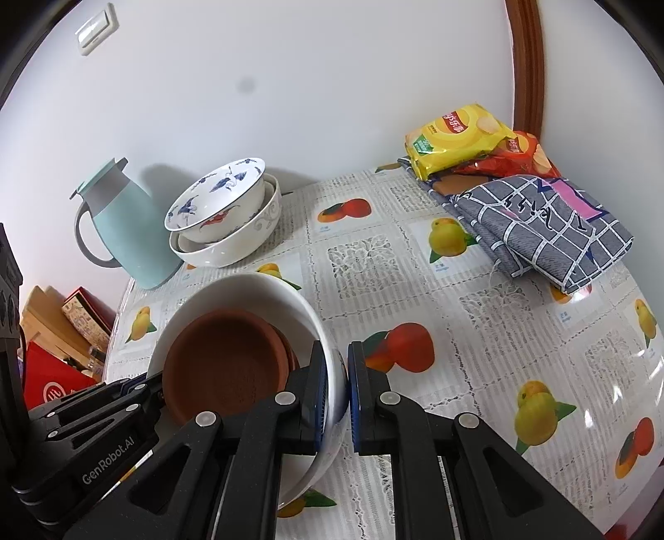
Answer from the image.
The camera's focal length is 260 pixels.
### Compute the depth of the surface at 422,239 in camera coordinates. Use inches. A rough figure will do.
Approximately 12 in.

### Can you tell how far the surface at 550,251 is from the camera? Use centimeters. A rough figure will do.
Approximately 19 cm.

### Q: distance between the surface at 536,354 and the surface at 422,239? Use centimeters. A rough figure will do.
Approximately 20 cm.

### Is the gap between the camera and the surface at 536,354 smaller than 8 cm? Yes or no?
No.

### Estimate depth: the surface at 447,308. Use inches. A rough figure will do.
Approximately 10 in.

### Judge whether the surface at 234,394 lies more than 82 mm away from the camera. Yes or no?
Yes.

